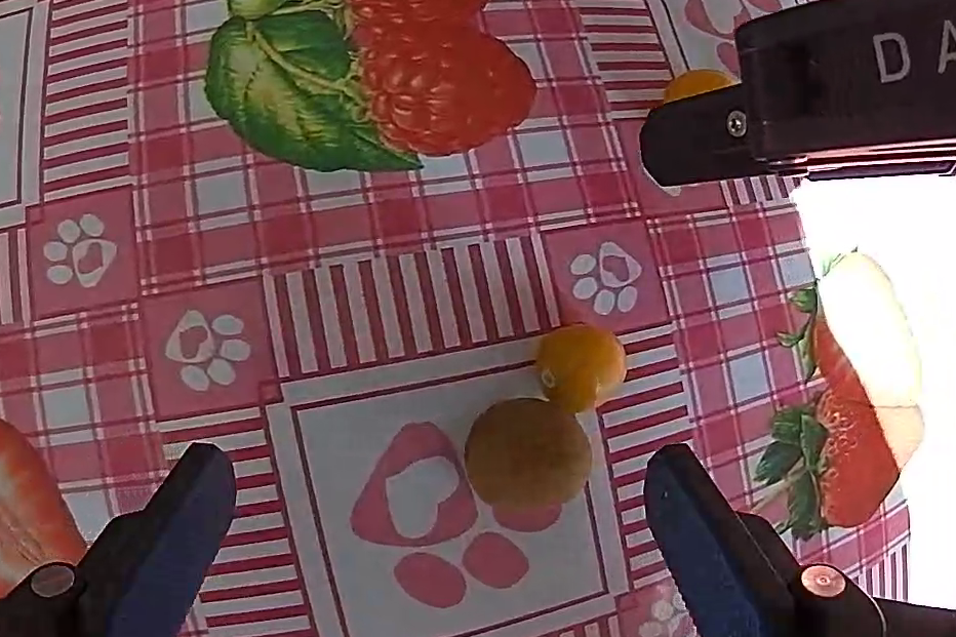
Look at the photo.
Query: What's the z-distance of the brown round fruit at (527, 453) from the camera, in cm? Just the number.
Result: 13.3
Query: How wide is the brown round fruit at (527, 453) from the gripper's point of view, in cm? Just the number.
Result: 2.8
